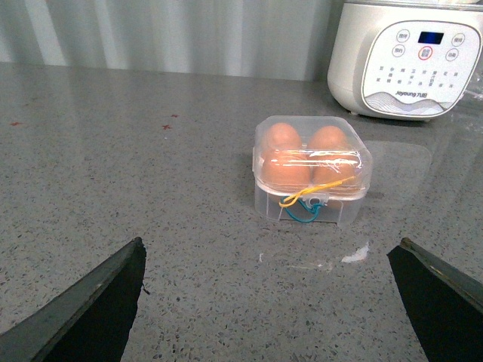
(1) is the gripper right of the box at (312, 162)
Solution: No
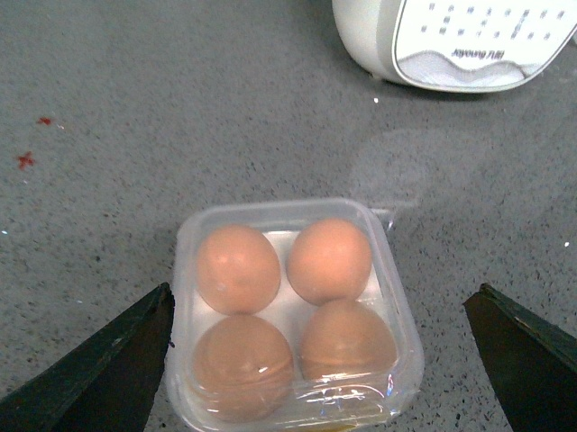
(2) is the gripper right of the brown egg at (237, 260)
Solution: Yes
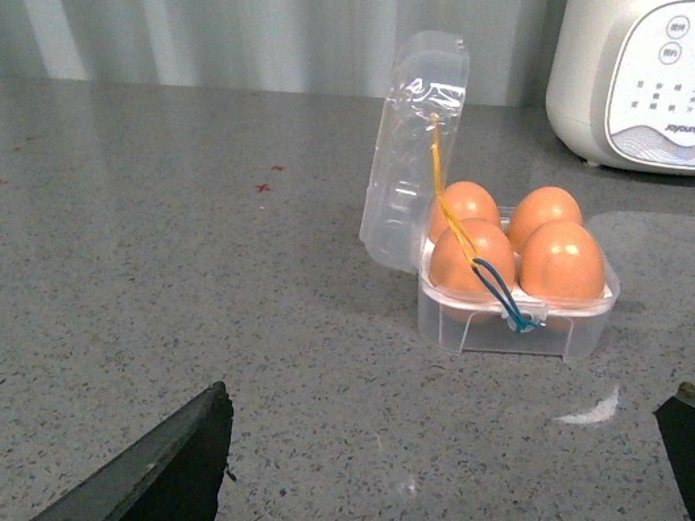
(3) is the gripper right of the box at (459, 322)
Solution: No
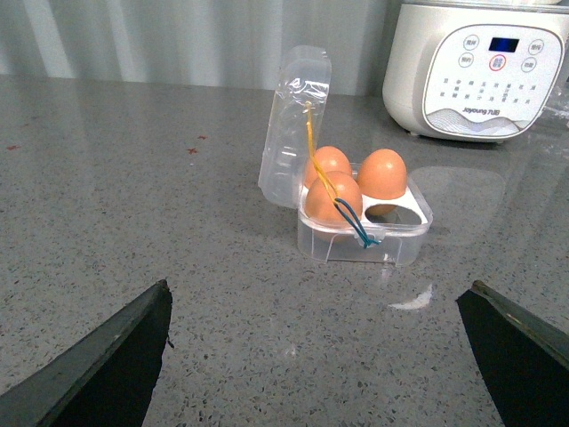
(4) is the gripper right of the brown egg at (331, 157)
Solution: No
